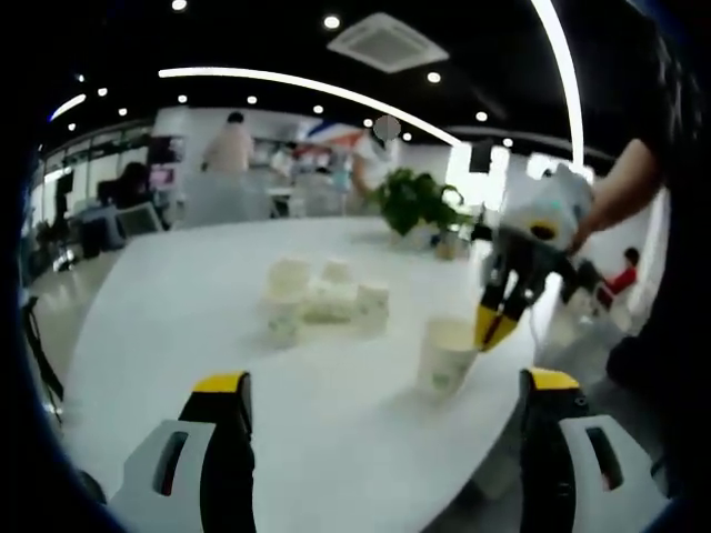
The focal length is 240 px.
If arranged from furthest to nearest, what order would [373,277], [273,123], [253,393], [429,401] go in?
[273,123] → [373,277] → [429,401] → [253,393]

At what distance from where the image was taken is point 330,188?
279.7 cm

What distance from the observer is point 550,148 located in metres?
3.411

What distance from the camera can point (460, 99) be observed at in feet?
10.123

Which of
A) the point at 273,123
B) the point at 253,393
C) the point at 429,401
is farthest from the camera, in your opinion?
the point at 273,123

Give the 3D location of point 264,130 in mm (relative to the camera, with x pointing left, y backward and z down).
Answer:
(2384, -3823, -2944)

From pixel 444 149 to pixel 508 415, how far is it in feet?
19.431

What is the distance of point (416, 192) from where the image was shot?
78.9cm

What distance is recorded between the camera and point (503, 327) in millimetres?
218

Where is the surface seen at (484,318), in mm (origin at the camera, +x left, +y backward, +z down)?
(-109, -225, 47)

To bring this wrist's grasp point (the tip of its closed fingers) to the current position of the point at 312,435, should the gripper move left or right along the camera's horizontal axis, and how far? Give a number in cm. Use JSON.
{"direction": "left", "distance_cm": 6.7}

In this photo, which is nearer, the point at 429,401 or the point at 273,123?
the point at 429,401

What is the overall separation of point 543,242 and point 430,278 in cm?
48.7

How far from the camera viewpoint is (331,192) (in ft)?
9.219

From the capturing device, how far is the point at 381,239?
1020 mm

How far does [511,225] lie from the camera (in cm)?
19.9

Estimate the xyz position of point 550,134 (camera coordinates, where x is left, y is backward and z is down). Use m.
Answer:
(-3.199, -2.986, -2.579)

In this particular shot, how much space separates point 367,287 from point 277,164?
4.517m

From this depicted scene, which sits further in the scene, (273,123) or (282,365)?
(273,123)

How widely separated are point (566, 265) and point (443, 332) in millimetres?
165

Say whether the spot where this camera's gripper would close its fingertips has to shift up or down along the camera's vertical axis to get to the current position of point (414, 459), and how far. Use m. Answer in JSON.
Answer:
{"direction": "down", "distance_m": 0.141}

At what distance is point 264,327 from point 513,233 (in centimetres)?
37.6

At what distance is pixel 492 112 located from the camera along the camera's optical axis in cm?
318.1

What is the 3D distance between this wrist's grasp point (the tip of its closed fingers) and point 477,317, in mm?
146

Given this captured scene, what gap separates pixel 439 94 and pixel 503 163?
211.0 centimetres

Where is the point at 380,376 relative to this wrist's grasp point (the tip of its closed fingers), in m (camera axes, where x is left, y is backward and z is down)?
(-0.003, -0.172, 0.090)

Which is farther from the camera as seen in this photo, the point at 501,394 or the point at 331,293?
the point at 331,293
